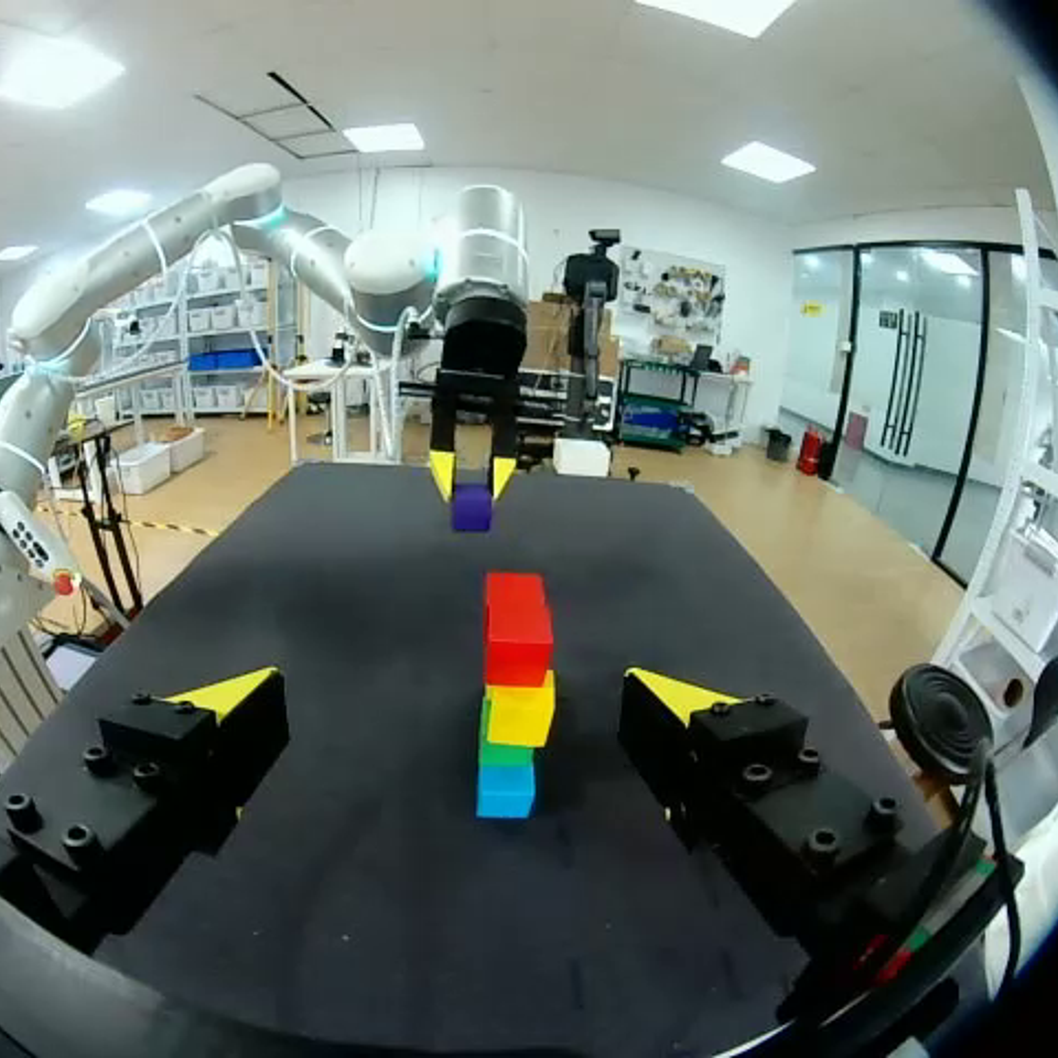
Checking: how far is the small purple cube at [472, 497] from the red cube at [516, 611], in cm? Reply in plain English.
Straight-line distance, the small purple cube at [472, 497] to the red cube at [516, 611]: 15.5 cm.
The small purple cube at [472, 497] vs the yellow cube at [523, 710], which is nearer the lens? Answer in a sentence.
Between the yellow cube at [523, 710] and the small purple cube at [472, 497], the nearer to the camera turns out to be the yellow cube.
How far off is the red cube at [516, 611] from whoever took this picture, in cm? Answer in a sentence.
In camera coordinates, the red cube at [516, 611] has a depth of 22.9 cm.
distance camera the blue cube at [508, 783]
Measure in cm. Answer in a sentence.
The estimated depth of the blue cube at [508, 783] from the camera is 22.3 cm.
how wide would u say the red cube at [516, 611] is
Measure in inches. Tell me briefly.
The red cube at [516, 611] is roughly 1.2 in across.
